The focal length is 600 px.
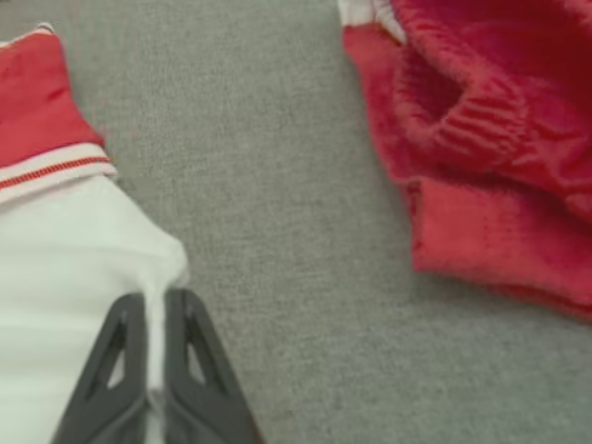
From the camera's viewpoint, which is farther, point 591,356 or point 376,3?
point 376,3

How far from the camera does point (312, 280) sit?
6.14 inches

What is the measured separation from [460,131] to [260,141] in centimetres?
6.5

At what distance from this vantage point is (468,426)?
0.440ft

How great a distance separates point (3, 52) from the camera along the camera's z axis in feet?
0.674

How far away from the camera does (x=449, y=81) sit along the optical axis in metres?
0.164

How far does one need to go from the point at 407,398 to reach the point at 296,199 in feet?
0.207

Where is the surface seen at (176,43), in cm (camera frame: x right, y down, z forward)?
(-4.6, -7.1, 23.8)

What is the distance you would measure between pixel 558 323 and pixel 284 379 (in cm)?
6.4

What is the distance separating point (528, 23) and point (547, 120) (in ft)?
0.097

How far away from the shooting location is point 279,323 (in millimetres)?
146

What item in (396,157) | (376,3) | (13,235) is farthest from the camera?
(376,3)

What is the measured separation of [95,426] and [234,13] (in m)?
0.218

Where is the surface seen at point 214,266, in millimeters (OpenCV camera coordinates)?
(-21, 12, 156)

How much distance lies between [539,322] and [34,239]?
0.397 ft

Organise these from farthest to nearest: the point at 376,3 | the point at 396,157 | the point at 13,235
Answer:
the point at 376,3 → the point at 396,157 → the point at 13,235

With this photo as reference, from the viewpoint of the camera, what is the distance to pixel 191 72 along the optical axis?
221 mm

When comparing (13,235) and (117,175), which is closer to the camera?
(13,235)

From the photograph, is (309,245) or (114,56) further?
(114,56)

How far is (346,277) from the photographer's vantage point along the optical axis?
0.157 meters

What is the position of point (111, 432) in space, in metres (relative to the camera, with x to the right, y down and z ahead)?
(-0.022, 0.026, 0.070)

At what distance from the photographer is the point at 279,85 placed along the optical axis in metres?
0.216

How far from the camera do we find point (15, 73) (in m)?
0.197
